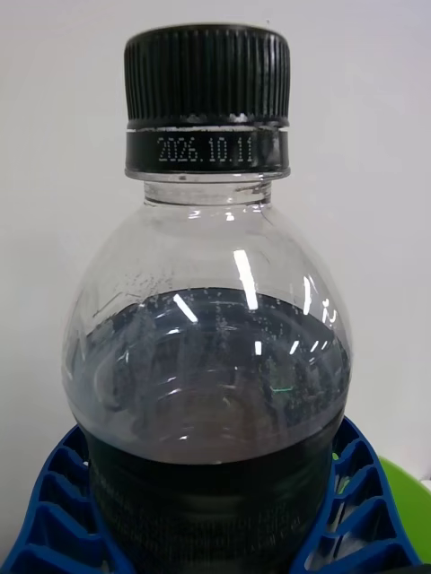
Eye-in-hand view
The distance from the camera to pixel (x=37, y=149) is 21 cm.
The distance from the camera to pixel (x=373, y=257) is 37 cm.
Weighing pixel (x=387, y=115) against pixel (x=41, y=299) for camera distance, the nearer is pixel (x=41, y=299).
